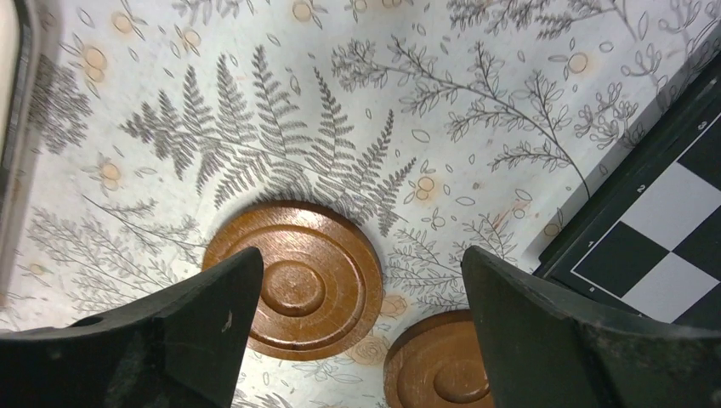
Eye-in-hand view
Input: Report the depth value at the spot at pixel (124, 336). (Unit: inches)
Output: About 2.6 in
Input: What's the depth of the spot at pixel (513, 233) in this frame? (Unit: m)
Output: About 0.213 m
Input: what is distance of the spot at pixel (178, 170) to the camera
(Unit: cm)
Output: About 20.5 cm
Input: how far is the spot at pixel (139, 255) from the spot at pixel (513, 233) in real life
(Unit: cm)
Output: About 22.8 cm
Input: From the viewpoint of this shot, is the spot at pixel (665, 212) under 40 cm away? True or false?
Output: True
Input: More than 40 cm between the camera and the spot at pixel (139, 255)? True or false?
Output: False
